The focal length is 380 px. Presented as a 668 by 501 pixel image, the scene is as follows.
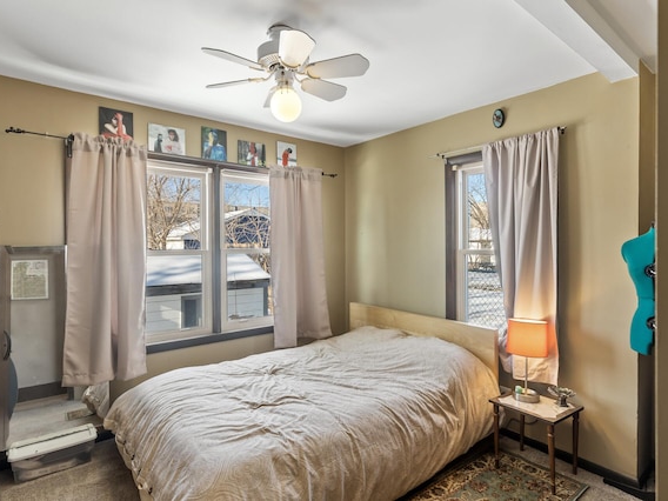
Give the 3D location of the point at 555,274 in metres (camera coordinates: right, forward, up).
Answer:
(1.53, 2.56, -0.17)

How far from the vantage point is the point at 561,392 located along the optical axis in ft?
8.01

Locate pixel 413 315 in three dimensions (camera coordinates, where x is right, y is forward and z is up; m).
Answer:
(0.75, 3.51, -0.61)

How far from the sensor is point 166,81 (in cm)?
266

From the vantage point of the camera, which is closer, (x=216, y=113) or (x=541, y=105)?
(x=541, y=105)

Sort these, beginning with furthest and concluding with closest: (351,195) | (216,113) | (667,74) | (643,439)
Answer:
(351,195)
(216,113)
(643,439)
(667,74)

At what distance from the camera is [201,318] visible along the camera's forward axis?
351 centimetres

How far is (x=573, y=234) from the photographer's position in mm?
2585

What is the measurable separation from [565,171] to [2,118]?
3.87m

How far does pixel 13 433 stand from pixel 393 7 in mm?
3524

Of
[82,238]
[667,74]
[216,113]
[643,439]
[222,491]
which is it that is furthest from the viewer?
[216,113]

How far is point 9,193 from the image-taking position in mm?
2602

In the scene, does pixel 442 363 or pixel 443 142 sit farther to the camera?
pixel 443 142

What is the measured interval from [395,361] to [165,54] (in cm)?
256

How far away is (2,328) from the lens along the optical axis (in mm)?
2396

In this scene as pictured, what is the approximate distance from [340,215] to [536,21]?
2.75 meters

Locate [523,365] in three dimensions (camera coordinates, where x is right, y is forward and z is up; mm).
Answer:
(1345, 2636, -811)

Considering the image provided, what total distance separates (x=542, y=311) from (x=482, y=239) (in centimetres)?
82

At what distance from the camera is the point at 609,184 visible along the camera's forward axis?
240 centimetres

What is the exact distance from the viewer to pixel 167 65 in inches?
95.3

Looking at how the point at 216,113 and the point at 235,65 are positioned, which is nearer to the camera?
the point at 235,65

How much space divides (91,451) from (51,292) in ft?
3.77

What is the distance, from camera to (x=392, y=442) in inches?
79.2
